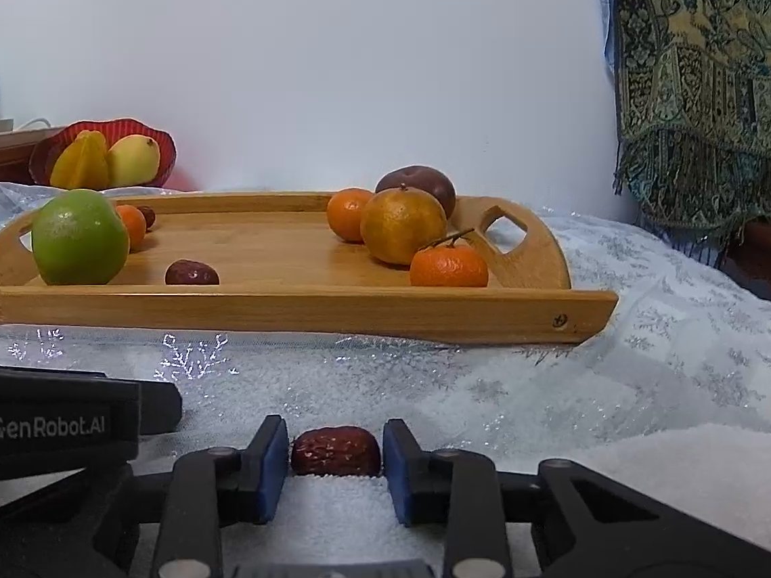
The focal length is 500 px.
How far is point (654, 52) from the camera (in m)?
0.592
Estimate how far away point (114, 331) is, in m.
0.222
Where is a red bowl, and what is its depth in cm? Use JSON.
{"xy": [44, 154], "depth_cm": 60.8}
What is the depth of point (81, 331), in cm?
22.2
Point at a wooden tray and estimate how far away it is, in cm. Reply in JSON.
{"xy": [285, 270], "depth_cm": 29.5}
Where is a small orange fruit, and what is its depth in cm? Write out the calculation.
Pixel: (345, 206)
Opposite edges: (341, 239), (353, 187)
Span in the image = √((353 - 341)² + (239 - 187)²) = 53 px
True span ≈ 3.7 cm
Depth = focal length × true span / span in the image = 500 × 3.7 / 53 = 34.9 cm
